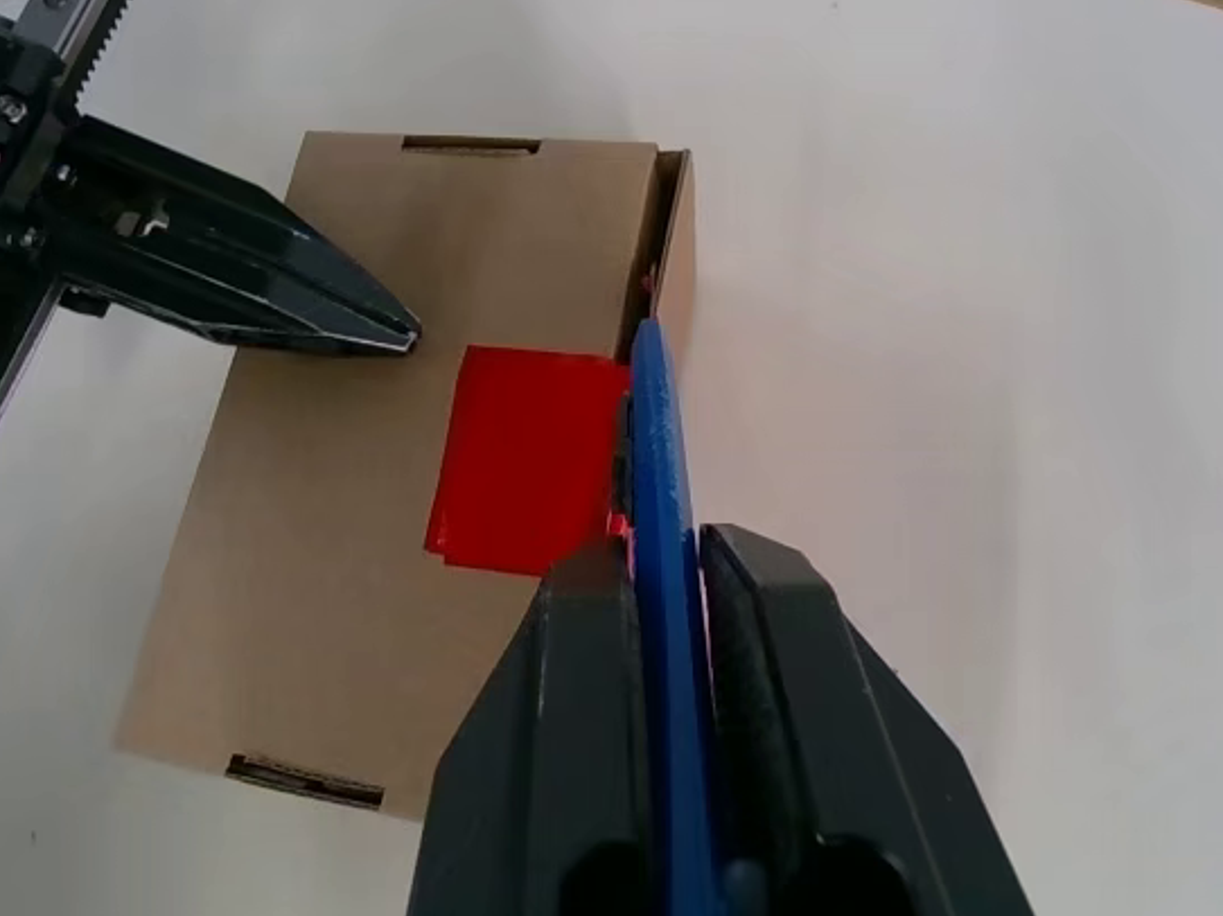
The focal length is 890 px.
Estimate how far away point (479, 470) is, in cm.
16.6
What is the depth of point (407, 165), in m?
0.190
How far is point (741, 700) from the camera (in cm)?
7.0
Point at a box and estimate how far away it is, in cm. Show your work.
Location: (314, 662)
Edges: (314, 794), (528, 140)
Span in pixels = √((528 − 314)² + (794 − 140)²) = 688 px
Real span ≈ 13.5 cm
Distance = focal length × real span / span in pixels = 890 × 13.5 / 688 = 17.5 cm
